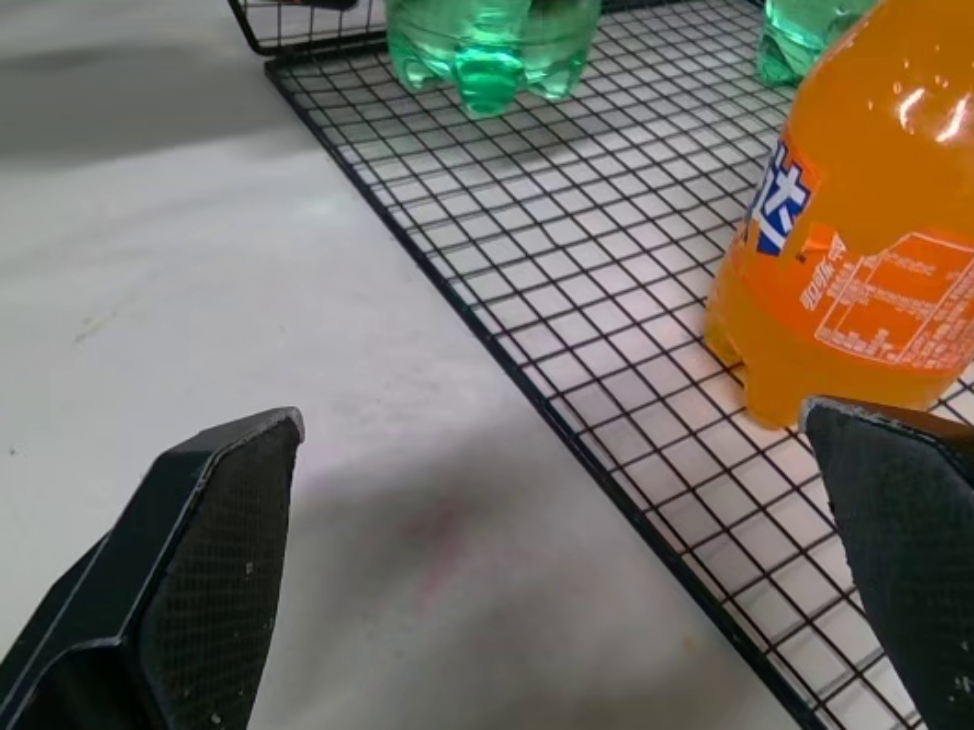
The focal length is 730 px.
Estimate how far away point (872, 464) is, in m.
0.087
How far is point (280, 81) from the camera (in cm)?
27.3
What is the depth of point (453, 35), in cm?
20.6
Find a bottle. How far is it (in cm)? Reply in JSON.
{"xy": [491, 41], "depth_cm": 20.6}
